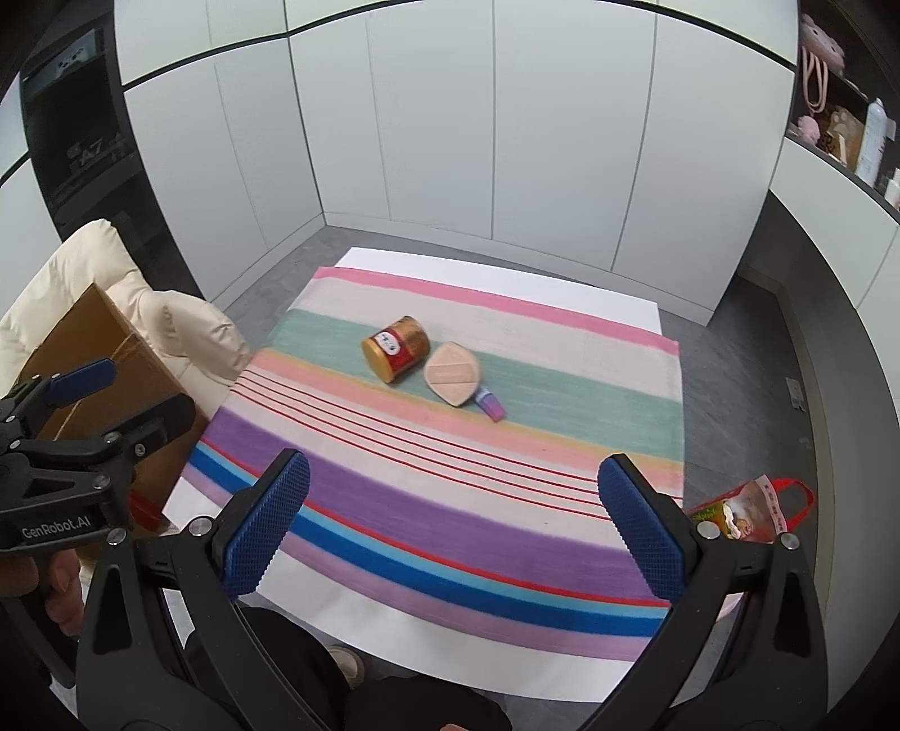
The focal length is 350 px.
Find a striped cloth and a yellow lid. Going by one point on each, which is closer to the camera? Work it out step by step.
Striped cloth: at (470, 524), depth ≈ 29.6 cm
Yellow lid: at (376, 359), depth ≈ 37.5 cm
Depths: 29.6 < 37.5
Closer to the camera: striped cloth
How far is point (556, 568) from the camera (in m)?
0.261
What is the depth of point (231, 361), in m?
0.442
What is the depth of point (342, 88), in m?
1.011
